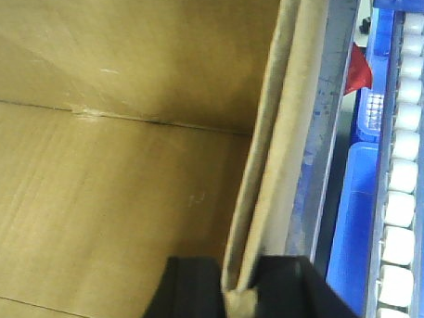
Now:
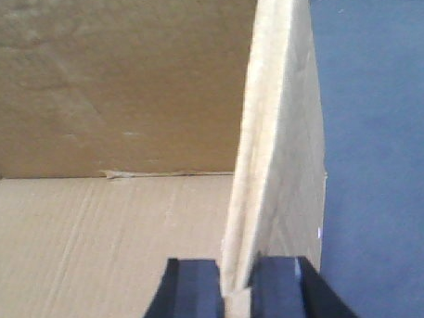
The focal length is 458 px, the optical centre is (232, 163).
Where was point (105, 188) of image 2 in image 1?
[69, 123]
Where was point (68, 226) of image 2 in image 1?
[28, 162]
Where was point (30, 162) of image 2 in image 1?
out of view
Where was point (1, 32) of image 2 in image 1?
out of view
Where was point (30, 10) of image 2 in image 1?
out of view
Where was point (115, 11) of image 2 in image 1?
out of view
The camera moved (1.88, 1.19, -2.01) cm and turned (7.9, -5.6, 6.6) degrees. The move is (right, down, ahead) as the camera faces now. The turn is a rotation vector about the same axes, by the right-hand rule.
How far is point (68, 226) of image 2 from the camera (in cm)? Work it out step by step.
In image 1: (28, 162)
Lens distortion: small
With the camera's turn undone = (28, 162) rotated by (-7.9, 5.6, -6.6) degrees = (82, 245)
Disparity in y = 245 - 226 = 19 px
Pixels from centre = 245 - 163 = 82 px
Depth = (focal length · move down - pixels from centre · move ahead) / disparity = (458 · 1.19 - 82 · (-2.01)) / 19 = (545.02 - (-164.82)) / 19 = 709.84 / 19 = 37.4 cm
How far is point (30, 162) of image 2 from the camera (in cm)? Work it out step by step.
In image 1: out of view, so can't triangulate
Depth by eye ≈ 40.2 cm
